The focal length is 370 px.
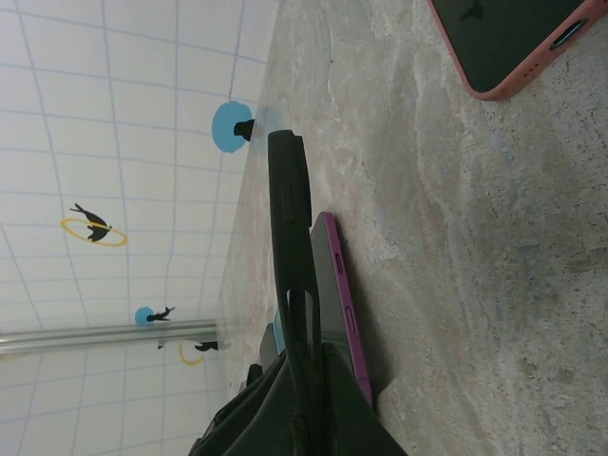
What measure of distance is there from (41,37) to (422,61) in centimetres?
45.5

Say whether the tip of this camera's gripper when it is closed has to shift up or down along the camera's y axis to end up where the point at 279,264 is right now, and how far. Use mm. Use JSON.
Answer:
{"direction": "up", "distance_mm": 26}

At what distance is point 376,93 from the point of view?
231 mm

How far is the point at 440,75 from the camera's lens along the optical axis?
17.8 cm

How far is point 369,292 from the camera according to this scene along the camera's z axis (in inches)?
9.31

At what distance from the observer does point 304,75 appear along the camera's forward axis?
351 millimetres

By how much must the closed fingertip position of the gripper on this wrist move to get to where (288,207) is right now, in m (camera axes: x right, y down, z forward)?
(-0.007, -0.040, 0.003)

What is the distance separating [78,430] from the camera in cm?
73.3

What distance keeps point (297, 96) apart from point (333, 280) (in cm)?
20.4

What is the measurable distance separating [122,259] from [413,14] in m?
0.689

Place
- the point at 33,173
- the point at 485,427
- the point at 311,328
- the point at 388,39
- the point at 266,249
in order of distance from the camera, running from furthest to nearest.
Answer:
the point at 33,173, the point at 266,249, the point at 388,39, the point at 485,427, the point at 311,328

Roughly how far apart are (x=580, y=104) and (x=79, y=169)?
0.619m

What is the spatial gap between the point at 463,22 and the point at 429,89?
3.8cm

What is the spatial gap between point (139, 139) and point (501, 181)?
1.729 ft

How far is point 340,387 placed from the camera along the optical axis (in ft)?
0.229

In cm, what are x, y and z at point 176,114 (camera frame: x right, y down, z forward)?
(-18.8, -16.3, 53.0)

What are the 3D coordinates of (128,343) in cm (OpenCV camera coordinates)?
(-42.2, 27.1, 87.1)

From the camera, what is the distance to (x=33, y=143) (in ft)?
1.677

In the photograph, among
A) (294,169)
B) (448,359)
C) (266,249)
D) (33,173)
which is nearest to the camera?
(294,169)

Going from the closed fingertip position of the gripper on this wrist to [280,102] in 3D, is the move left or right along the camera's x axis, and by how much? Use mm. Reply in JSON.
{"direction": "left", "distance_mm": 33}

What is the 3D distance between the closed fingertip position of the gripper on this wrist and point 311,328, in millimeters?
21

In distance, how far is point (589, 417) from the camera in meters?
0.114

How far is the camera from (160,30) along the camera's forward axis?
1.468 feet

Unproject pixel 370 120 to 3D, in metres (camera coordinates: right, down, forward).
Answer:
(0.040, -0.069, 0.237)

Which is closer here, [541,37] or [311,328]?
[311,328]

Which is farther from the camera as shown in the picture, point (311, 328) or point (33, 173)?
point (33, 173)

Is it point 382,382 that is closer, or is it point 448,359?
point 448,359
